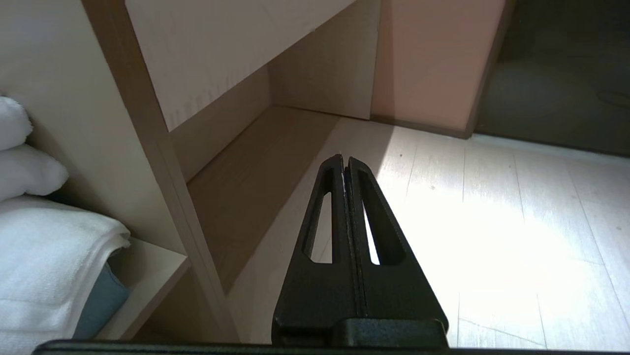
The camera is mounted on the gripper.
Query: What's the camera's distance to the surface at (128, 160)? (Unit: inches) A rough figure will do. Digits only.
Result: 13
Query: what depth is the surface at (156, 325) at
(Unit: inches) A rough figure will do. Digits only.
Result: 25
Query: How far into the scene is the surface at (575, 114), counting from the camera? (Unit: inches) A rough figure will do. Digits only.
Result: 47
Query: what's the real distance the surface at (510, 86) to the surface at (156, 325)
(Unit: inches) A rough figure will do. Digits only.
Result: 54
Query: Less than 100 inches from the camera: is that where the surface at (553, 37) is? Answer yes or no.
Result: yes
